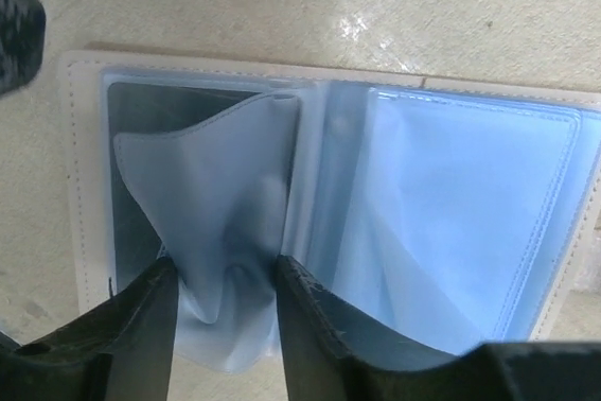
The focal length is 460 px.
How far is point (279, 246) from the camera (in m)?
0.146
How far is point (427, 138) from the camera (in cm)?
13.2
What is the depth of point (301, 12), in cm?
12.6
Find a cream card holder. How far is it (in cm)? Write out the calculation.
Position in the image: (422, 182)
Endpoints: (70, 203), (587, 243)
Size in the image = sqrt((587 - 70)^2 + (243 - 203)^2) = 519 px
True size: about 16.5 cm
Depth = focal length * true size / size in the image = 460 * 16.5 / 519 = 14.6 cm
